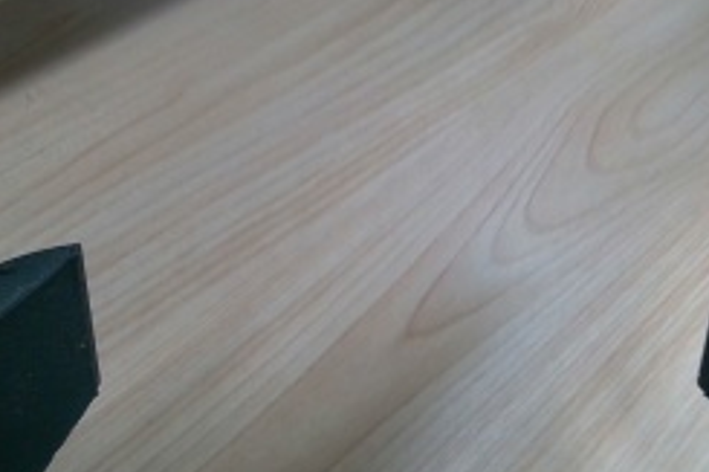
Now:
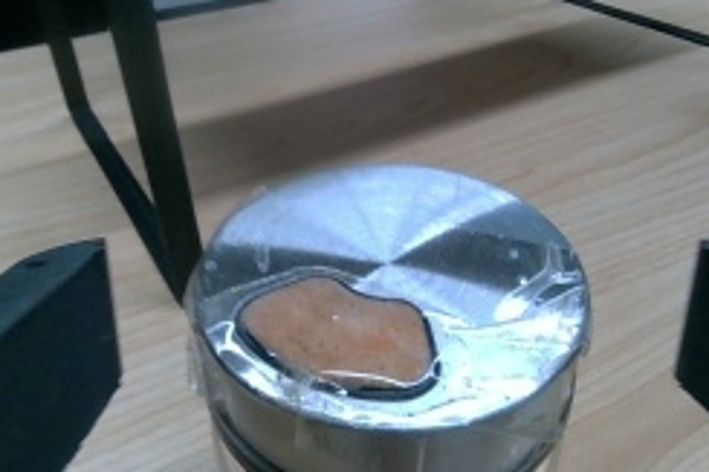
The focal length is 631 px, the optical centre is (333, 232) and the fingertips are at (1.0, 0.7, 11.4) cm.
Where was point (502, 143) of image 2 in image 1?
[155, 58]
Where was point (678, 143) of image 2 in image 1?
[381, 13]
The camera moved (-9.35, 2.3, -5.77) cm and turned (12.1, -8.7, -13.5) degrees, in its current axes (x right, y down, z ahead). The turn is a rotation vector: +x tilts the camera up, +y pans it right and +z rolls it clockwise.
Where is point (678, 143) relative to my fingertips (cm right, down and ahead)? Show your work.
Same point in image 1: (381, 13)
Lens distortion: small
With the camera's turn undone = (381, 13) rotated by (-12.1, 8.7, 13.5) degrees = (508, 177)
Parallax in x = 508 - 678 = -170 px
Pixels from centre = 508 - 333 = 175 px
Depth = (focal length * move right - pixels from centre * move ahead) / parallax = (631 * (-9.35) - 175 * (-5.77)) / (-170) = (-5899.85 - (-1009.75)) / (-170) = -4890.1 / (-170) = 28.8 cm
Right of the camera: about 15.9 cm
Down from the camera: about -4.1 cm
Offset = (right, down, depth) - fingertips = (15.9, -4.1, 28.8) - (1.0, 0.7, 11.4) = (14.9, -4.8, 17.4) cm
Between the fingers? no
